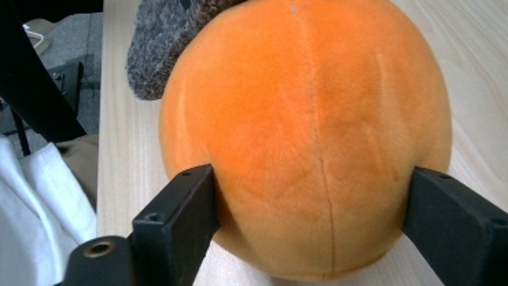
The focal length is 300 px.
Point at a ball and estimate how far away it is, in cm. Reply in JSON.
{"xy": [306, 101], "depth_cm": 7.8}
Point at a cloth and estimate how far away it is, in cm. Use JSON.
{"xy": [36, 220], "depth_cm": 25.2}
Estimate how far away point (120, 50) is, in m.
0.257
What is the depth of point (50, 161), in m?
0.297
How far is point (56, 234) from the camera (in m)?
0.248
